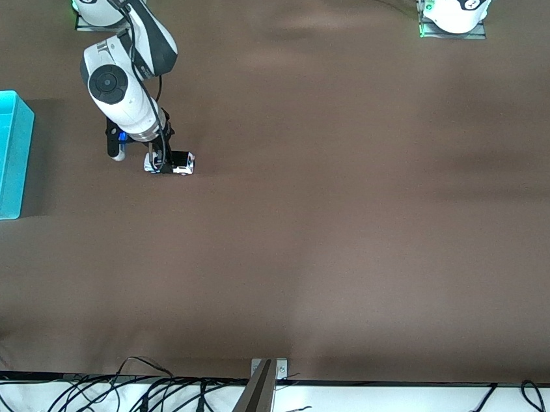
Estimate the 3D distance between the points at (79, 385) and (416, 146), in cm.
99.8
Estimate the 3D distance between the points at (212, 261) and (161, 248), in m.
0.130
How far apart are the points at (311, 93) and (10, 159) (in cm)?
79.1
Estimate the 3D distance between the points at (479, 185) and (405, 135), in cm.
22.7
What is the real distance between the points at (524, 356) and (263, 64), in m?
0.979
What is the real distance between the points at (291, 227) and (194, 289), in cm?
27.9
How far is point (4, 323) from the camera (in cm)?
99.4
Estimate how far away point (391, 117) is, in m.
1.156
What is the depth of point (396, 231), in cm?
106.0
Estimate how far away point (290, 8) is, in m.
1.252
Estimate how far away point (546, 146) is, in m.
1.134
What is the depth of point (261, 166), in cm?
111.4
